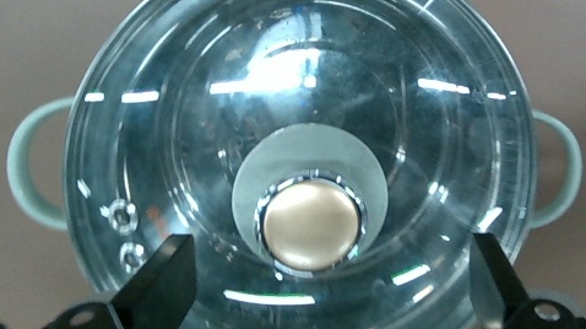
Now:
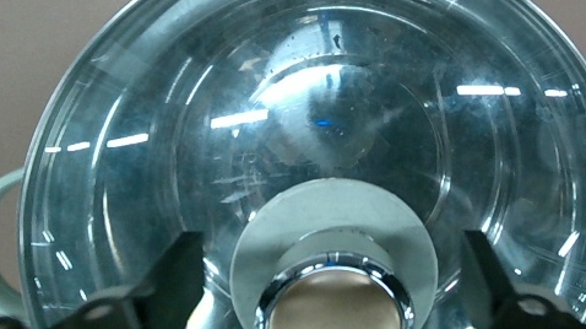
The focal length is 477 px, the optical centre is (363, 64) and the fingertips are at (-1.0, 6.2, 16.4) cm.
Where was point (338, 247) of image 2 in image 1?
[318, 168]
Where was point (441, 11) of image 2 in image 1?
[413, 15]
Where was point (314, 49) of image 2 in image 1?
[303, 34]
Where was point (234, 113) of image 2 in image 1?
[231, 80]
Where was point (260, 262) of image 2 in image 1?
[257, 179]
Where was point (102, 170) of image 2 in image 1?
[123, 119]
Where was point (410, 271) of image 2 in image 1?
[368, 199]
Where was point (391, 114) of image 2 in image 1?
[361, 95]
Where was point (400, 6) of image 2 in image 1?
[378, 7]
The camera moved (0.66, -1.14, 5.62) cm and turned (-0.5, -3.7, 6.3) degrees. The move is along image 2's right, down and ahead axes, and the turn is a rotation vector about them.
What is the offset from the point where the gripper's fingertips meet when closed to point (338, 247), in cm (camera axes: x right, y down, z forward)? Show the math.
Same point in image 1: (318, 168)
Lens distortion: small
Corrected for the turn = (318, 168) rotated by (0.5, 3.7, -6.3) degrees = (360, 166)
Parallax in y = 166 - 247 = -81 px
Pixels from centre = 166 - 64 = 102 px
Depth = (focal length * move down - pixels from centre * move ahead) / parallax = (477 * (-1.14) - 102 * 5.62) / (-81) = (-543.78 - 573.24) / (-81) = -1117.02 / (-81) = 13.8 cm
Right of the camera = (x - centre x) * depth / focal length = (338 - 363) * 13.8 / 477 = -0.7 cm
Down from the camera = (y - centre y) * depth / focal length = (247 - 64) * 13.8 / 477 = 5.3 cm
Offset = (right, down, depth) - fingertips = (-0.7, 5.3, 13.8) - (-1.0, 6.2, 16.4) = (0.3, -0.9, -2.6) cm
Between the fingers? maybe
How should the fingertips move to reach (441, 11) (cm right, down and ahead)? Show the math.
Same point in image 1: (413, 15)
Lens distortion: small
Corrected for the turn = (413, 15) rotated by (0.5, 3.7, -6.3) degrees = (438, 3)
Parallax in y = 3 - 11 = -8 px, too small to triangulate
Estimated depth: about 17.6 cm
Right of the camera = (x - centre x) * depth / focal length = (441 - 363) * 17.6 / 477 = 2.9 cm
Down from the camera = (y - centre y) * depth / focal length = (11 - 64) * 17.6 / 477 = -2.0 cm
Offset = (right, down, depth) - fingertips = (2.9, -2.0, 17.6) - (-1.0, 6.2, 16.4) = (3.9, -8.2, 1.2) cm
Between the fingers? no
